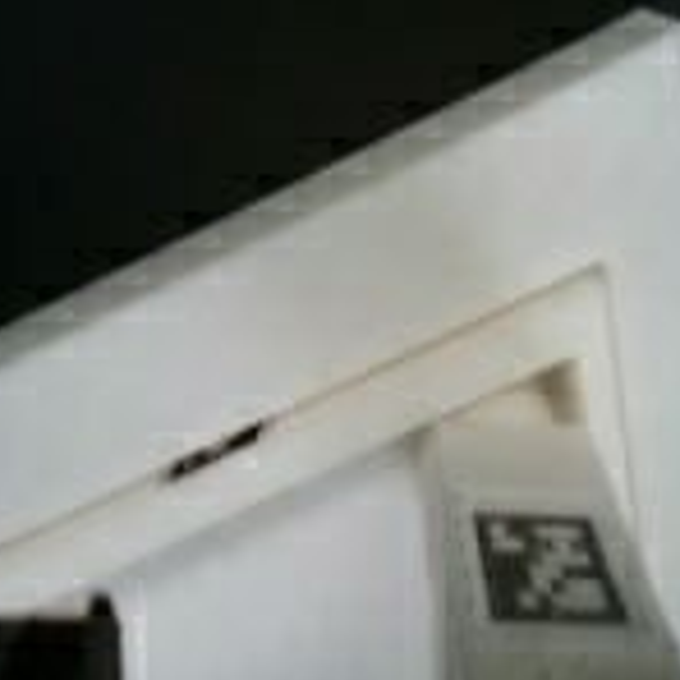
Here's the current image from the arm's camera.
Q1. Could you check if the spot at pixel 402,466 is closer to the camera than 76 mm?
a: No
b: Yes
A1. a

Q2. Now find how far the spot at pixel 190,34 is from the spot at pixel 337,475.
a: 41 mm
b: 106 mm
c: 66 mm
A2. c

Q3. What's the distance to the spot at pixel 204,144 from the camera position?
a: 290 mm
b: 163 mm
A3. b

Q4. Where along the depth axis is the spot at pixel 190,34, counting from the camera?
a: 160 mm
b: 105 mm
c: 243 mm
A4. a

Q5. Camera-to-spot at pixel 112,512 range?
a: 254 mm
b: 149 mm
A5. b

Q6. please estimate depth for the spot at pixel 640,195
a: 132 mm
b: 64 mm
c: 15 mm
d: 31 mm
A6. a

